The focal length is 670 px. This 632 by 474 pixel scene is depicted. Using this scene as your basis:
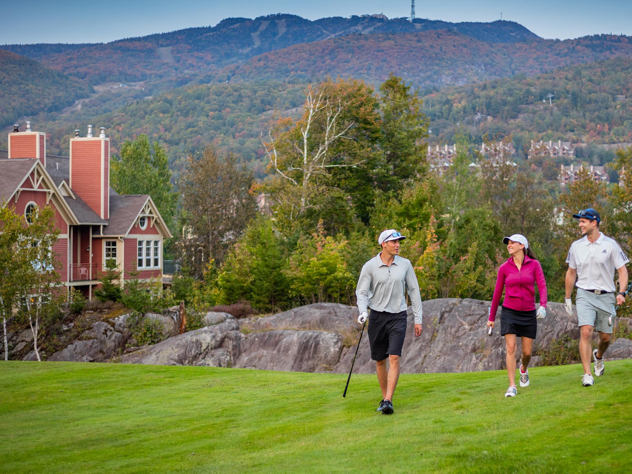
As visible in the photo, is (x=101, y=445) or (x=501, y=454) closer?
(x=501, y=454)

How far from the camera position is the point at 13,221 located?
91.4ft

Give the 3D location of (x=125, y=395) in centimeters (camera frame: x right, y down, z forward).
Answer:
(-350, 292, 1255)

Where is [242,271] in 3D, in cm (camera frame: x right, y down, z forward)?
(-360, 169, 3295)

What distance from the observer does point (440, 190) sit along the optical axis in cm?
5729

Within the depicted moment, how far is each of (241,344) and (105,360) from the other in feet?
18.9

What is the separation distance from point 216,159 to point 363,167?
2590 centimetres

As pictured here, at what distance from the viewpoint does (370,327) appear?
30.9ft

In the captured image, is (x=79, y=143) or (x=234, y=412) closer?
(x=234, y=412)

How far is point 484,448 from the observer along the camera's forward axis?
678 centimetres

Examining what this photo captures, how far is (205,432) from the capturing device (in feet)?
29.2

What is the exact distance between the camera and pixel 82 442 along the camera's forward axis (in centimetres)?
889

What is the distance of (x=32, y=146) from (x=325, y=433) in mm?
42020

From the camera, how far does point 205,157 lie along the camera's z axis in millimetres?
64309

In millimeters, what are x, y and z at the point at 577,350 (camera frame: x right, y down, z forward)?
(7374, 3202, 18447)

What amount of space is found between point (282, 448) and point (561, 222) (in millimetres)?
69283

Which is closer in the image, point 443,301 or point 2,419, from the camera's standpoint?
point 2,419

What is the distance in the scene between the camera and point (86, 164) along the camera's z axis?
152ft

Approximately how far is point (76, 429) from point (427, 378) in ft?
20.7

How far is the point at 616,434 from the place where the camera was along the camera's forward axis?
22.0 ft

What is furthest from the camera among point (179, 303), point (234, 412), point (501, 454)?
point (179, 303)

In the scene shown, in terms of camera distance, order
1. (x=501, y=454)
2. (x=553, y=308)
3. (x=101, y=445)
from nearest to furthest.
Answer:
1. (x=501, y=454)
2. (x=101, y=445)
3. (x=553, y=308)

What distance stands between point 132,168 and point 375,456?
2615 inches
